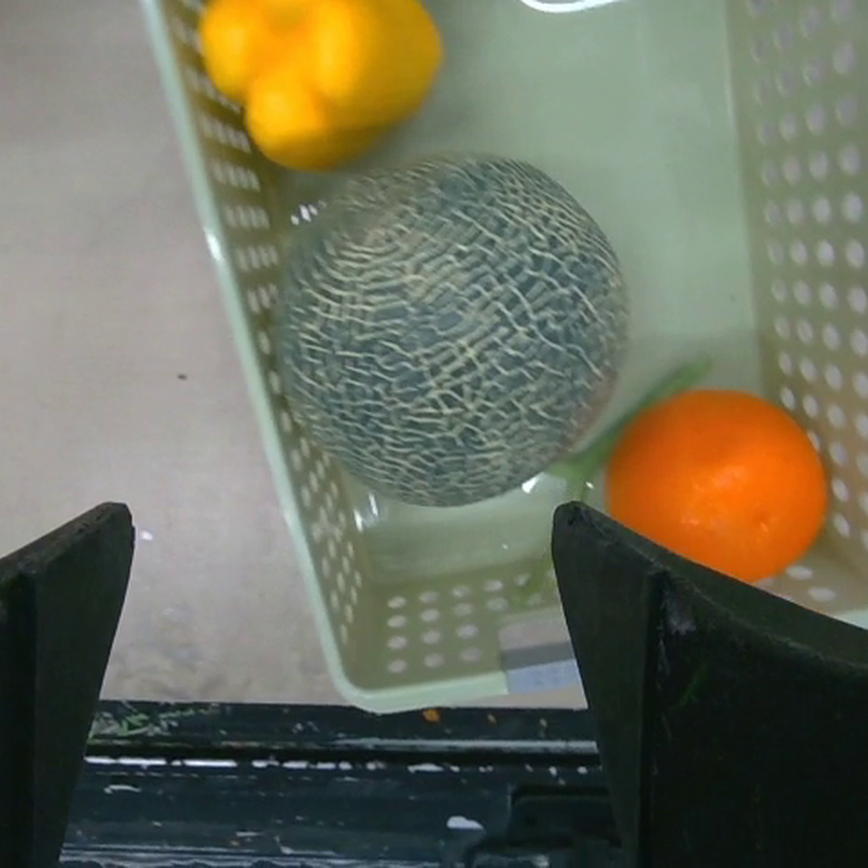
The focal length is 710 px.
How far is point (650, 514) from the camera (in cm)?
26.4
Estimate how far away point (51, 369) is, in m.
0.336
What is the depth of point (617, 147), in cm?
28.8
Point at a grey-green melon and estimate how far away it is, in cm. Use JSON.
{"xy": [452, 326], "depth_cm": 19.2}
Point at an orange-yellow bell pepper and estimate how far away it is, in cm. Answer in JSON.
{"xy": [324, 73], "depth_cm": 21.3}
